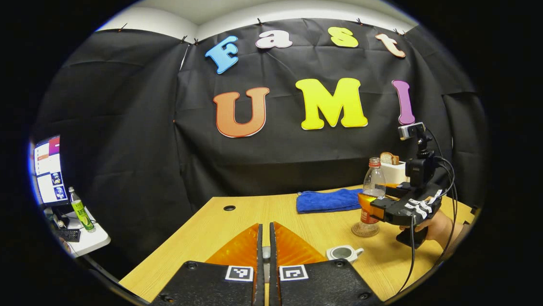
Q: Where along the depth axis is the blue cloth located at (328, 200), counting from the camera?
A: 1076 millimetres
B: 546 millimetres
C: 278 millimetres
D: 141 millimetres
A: B
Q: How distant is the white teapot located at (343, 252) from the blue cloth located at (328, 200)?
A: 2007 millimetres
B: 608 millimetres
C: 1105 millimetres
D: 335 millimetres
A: D
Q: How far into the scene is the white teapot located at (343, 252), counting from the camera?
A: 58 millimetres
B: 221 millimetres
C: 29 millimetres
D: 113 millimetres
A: B
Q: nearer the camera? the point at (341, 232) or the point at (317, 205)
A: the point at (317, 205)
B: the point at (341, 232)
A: B
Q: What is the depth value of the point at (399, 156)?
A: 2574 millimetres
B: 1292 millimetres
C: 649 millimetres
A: C
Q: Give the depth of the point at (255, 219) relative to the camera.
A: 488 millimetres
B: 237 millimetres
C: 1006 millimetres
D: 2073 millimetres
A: A
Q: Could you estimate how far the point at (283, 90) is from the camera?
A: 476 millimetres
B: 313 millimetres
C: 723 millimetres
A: C
